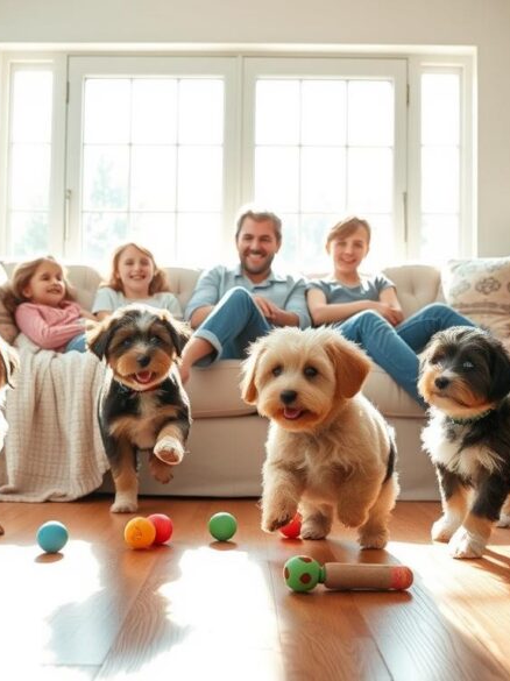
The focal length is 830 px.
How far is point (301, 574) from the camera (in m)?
1.818
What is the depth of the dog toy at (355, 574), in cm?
183.5
